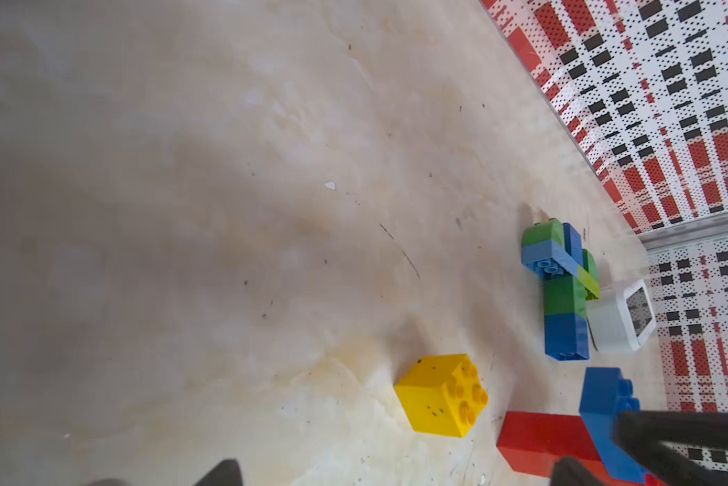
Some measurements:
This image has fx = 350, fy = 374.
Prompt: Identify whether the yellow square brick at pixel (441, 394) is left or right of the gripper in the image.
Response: Right, as far as I can tell.

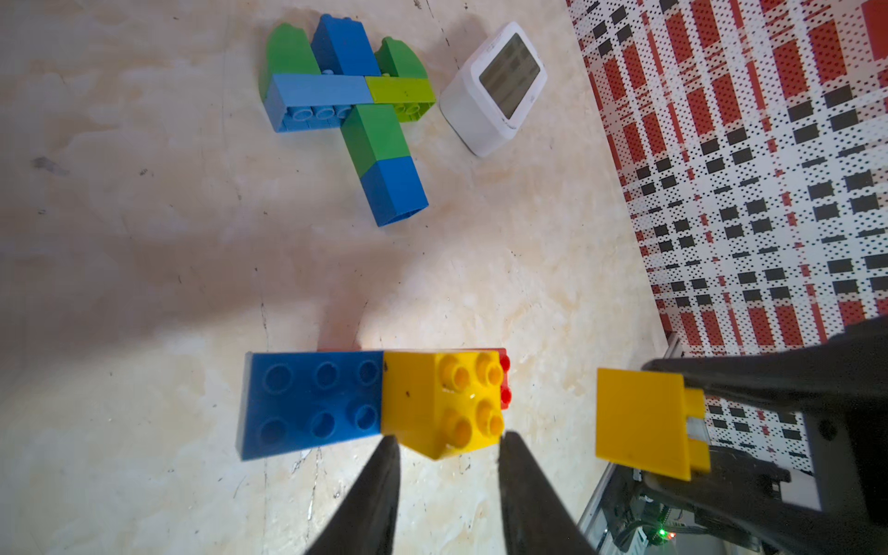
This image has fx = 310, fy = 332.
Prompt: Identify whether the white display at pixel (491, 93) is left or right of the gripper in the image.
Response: Right, as far as I can tell.

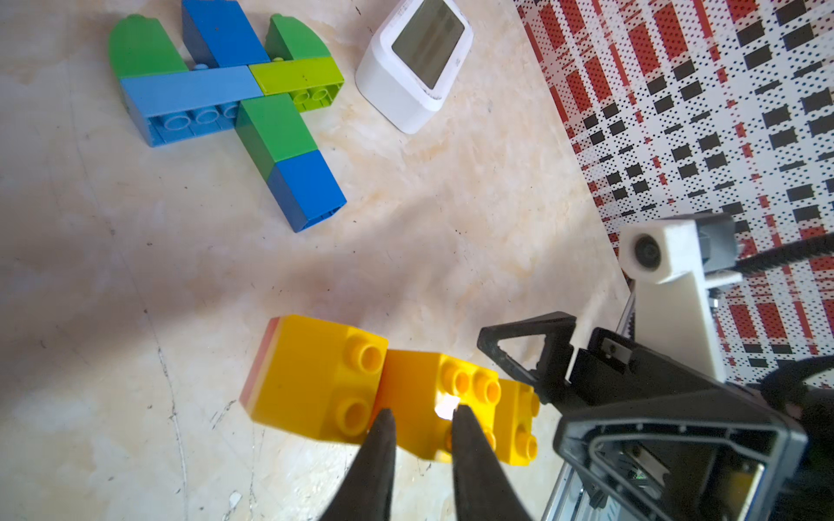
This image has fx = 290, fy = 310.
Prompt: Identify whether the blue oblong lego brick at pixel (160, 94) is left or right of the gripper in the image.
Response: Left, as far as I can tell.

